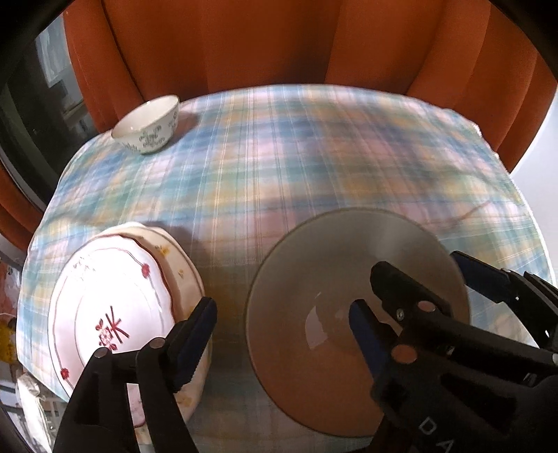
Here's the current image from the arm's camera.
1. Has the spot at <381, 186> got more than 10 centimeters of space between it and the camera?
yes
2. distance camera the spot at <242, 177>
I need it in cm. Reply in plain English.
It's 25.1 centimeters away.
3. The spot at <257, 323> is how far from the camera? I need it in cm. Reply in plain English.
About 10.9 centimeters.
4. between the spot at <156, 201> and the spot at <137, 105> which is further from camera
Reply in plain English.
That would be the spot at <137, 105>.
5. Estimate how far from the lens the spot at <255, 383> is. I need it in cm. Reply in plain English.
Somewhere near 14.7 centimeters.
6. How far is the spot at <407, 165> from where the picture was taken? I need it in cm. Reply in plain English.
It's roughly 26.9 centimeters from the lens.
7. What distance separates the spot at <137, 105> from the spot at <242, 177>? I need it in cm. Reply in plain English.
Best guess: 38.8 centimeters.
